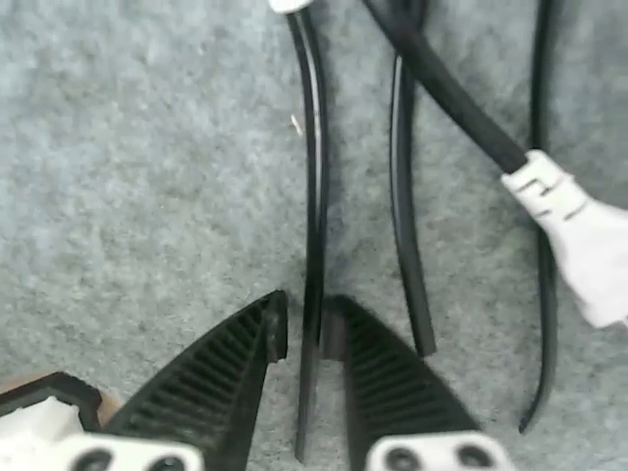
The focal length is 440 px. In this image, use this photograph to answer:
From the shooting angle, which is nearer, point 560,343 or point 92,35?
point 92,35

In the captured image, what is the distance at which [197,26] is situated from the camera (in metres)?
0.09

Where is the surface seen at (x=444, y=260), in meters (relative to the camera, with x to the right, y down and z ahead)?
(0.030, 0.006, 0.111)

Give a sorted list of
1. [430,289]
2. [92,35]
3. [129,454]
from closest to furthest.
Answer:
1. [129,454]
2. [92,35]
3. [430,289]

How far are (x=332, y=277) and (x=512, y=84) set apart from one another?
0.06 metres

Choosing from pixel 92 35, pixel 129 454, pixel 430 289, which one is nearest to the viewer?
pixel 129 454

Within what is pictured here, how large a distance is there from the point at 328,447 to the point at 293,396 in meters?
0.03

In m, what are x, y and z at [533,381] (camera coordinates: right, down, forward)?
(0.061, 0.042, 0.130)

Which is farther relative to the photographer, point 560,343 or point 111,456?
point 560,343

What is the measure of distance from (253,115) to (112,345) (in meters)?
0.09

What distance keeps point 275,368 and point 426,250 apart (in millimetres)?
59

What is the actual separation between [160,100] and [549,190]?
3.30 inches

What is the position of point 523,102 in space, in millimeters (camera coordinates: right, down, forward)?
(41, -27, 91)

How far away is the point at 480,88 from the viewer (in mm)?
91

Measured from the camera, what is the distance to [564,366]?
0.13 metres

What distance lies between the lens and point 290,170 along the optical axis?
0.336 ft

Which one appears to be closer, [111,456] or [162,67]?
[111,456]

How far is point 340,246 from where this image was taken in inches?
4.39

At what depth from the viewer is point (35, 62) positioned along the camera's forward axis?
0.309 ft

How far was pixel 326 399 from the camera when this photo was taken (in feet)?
0.45

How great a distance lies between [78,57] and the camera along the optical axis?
9.3 centimetres

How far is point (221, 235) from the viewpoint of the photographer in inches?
4.43
